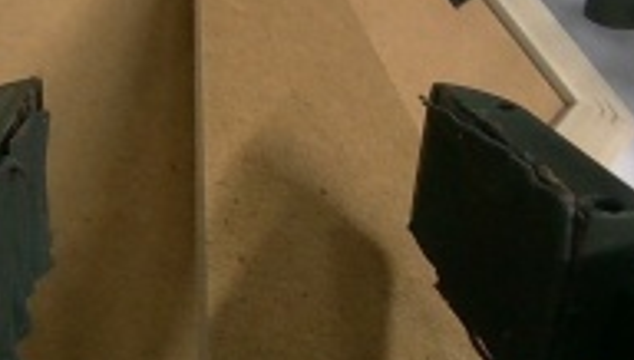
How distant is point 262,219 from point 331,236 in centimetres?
1.5

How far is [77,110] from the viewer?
0.491 feet

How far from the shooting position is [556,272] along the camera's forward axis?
8.3 cm

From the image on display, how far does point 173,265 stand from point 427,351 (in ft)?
0.208

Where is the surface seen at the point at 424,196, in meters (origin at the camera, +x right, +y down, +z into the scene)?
(0.015, 0.002, 0.112)

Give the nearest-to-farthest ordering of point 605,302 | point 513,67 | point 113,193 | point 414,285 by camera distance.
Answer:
point 605,302
point 414,285
point 113,193
point 513,67

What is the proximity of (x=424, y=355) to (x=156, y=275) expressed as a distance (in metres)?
0.063

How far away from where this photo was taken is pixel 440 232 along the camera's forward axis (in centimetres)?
10.5

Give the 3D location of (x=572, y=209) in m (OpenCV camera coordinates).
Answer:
(0.025, 0.003, 0.081)

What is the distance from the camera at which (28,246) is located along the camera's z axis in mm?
91

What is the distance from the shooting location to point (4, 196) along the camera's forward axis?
0.260 ft

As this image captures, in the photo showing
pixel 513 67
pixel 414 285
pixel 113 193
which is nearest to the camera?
pixel 414 285

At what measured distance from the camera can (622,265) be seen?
0.268 feet

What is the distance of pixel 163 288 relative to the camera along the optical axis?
5.82 inches

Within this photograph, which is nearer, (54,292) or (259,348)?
(259,348)

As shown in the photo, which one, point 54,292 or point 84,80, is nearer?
point 54,292

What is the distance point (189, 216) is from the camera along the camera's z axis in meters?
0.158

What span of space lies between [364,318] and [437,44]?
0.489 ft

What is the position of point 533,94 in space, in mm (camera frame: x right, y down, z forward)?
(70, -29, 254)

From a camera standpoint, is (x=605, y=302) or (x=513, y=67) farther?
(x=513, y=67)

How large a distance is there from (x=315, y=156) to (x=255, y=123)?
1.4 cm

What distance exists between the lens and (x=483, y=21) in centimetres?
25.4

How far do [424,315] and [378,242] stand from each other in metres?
0.014
